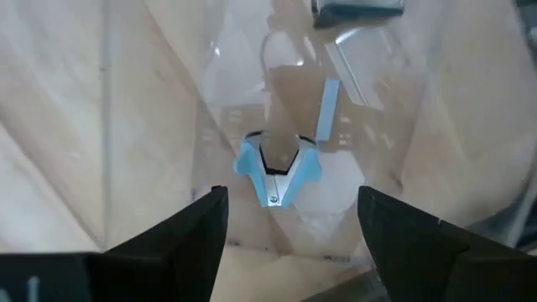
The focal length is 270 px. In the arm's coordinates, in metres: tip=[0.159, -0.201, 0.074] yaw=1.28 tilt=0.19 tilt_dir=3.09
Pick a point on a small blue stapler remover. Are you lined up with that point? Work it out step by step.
Small blue stapler remover: pixel (275, 174)
Spot straight below the gripper: (292, 168)
Offset right in the image: about -0.010 m
Offset up in the image: about -0.005 m
Image right, in the arm's axes = (cos(yaw), sin(yaw)) = (cos(1.28), sin(1.28)) = (0.287, 0.958)
Image up, in the arm's axes = (-sin(yaw), cos(yaw)) = (-0.958, 0.287)
Move = offset right * image right + offset up * image up = -0.010 * (0.287, 0.958) + (-0.005) * (-0.958, 0.287) = (0.002, -0.011) m
Goal = tip + move = (0.159, -0.201) + (0.002, -0.011) = (0.161, -0.212) m
Distance to move = sqrt(0.002^2 + (-0.011)^2) = 0.011 m
Lined up (within 0.02 m)? 0.011 < 0.02, so yes
